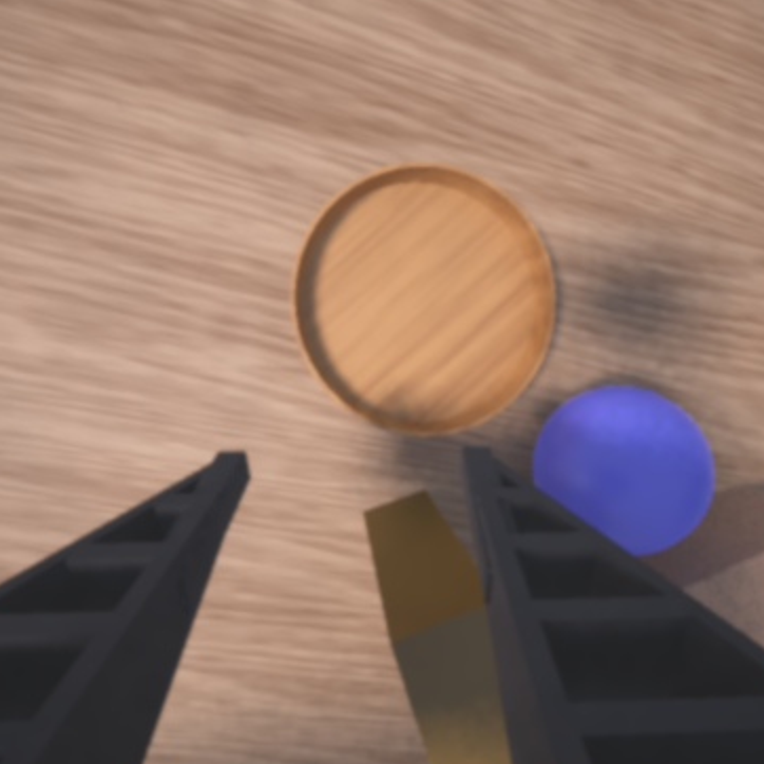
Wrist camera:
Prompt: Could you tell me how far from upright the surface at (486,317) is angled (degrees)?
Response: 90°

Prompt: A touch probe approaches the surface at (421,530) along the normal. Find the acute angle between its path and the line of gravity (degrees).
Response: 90°

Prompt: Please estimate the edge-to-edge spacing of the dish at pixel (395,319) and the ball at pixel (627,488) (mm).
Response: 13 mm

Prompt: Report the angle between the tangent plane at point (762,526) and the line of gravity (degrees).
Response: 0°

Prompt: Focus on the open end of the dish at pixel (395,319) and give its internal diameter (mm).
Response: 88 mm

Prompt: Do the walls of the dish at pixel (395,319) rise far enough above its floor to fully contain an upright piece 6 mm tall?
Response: yes

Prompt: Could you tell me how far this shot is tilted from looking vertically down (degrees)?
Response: 8°

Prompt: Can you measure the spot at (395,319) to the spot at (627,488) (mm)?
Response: 93 mm

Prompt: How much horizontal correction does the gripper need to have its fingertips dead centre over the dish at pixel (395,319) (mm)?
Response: 48 mm

